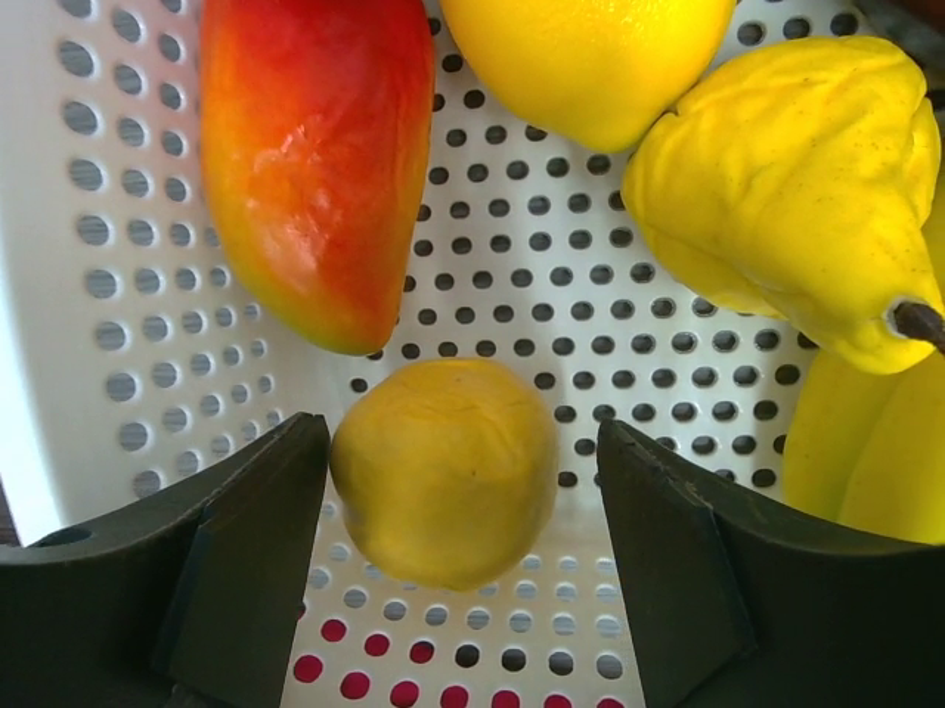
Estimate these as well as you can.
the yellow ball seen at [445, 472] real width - 6 centimeters
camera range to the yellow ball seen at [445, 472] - 13 centimeters
